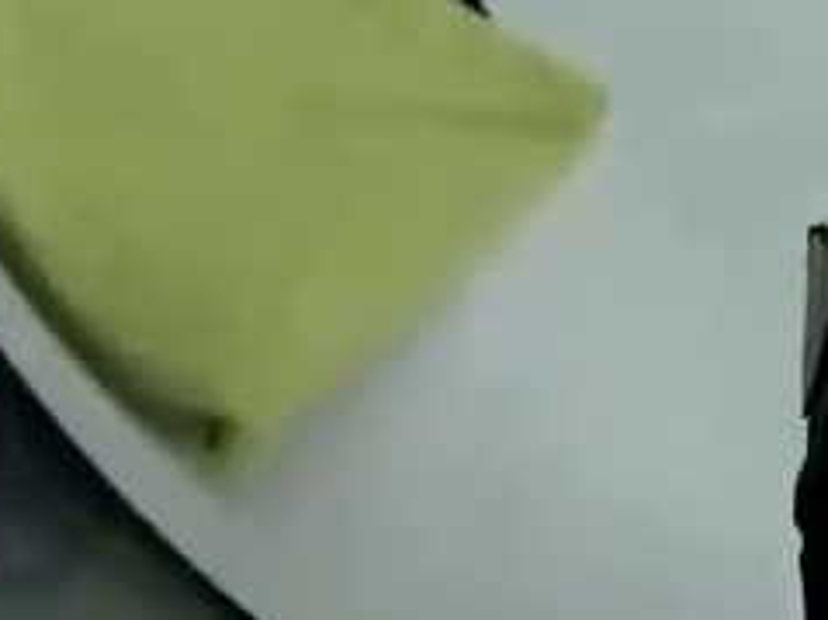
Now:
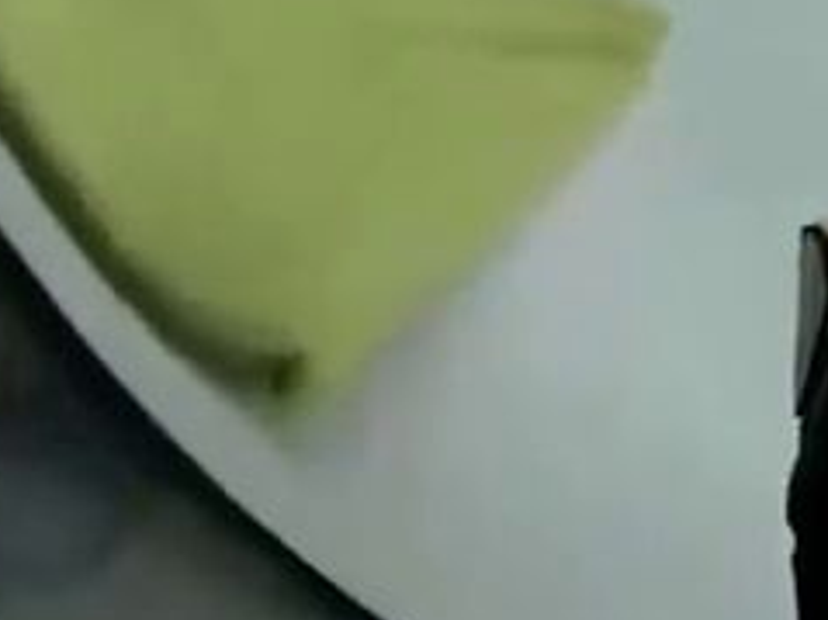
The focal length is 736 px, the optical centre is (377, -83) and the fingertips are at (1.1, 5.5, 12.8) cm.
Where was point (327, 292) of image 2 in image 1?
[266, 350]
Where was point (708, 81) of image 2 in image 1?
[648, 151]
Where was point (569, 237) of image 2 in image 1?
[505, 304]
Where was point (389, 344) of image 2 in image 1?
[322, 407]
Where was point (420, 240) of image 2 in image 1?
[355, 306]
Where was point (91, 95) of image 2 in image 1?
[40, 150]
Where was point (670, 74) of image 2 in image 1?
[612, 144]
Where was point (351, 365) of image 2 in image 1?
[283, 425]
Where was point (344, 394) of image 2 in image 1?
[276, 451]
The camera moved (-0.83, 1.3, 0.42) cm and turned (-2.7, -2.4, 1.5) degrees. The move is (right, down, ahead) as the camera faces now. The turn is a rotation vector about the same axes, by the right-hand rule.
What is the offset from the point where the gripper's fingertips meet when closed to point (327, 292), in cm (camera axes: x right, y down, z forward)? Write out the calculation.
Match in image 1: (266, 350)
Lens distortion: too large to triangulate
Depth by eye ≈ 20.0 cm
Right of the camera ≈ -1.5 cm
Down from the camera ≈ 11.3 cm
From the fingertips = (right, down, depth) − fingertips = (-1.5, 11.3, 20.0) − (1.1, 5.5, 12.8) = (-2.6, 5.8, 7.2) cm
Between the fingers? no
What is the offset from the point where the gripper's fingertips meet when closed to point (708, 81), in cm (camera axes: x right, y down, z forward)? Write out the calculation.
Match in image 1: (648, 151)
Lens distortion: too large to triangulate
Depth by eye ≈ 26.4 cm
Right of the camera ≈ 13.0 cm
Down from the camera ≈ 6.5 cm
From the fingertips = (right, down, depth) − fingertips = (13.0, 6.5, 26.4) − (1.1, 5.5, 12.8) = (11.9, 1.0, 13.6) cm
Between the fingers? no
